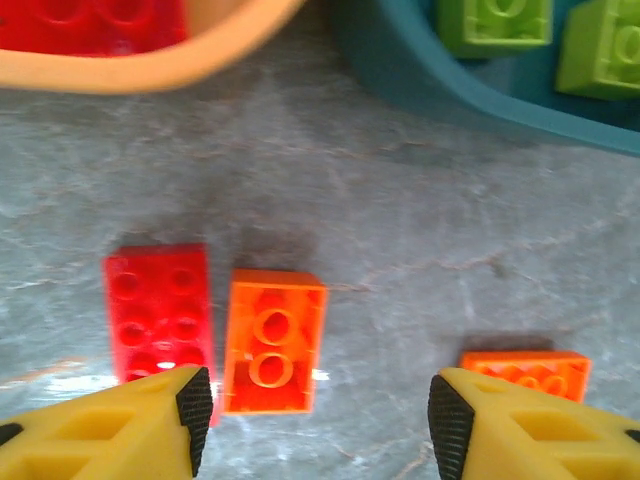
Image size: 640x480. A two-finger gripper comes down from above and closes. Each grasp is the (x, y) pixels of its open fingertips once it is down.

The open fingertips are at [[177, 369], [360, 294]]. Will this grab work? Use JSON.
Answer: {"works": false, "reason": "blocked"}

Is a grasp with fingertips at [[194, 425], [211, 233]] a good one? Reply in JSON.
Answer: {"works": false, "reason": "blocked"}

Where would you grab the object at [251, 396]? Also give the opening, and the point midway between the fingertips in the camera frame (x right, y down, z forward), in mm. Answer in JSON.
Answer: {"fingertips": [[193, 329], [334, 332]], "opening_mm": 55, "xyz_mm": [-18, 35, 152]}

